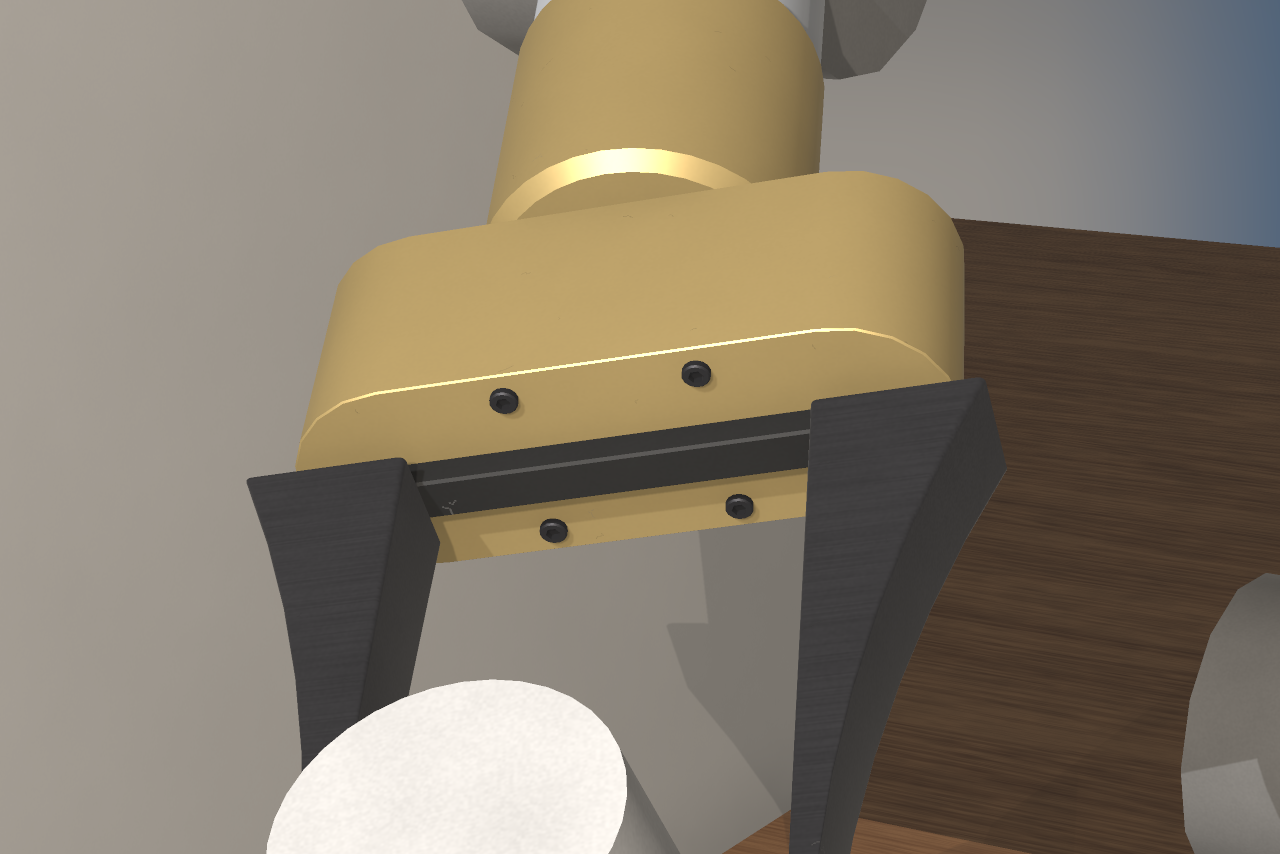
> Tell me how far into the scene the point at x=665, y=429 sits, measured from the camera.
52.1 cm
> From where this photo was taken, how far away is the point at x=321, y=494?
52.1 cm
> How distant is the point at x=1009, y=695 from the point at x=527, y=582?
226.7 cm
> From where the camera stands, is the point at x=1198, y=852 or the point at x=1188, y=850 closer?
The point at x=1198, y=852
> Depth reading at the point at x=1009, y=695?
317.2 cm
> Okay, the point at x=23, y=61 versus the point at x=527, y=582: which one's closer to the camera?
The point at x=23, y=61
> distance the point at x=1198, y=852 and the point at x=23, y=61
34.5 cm
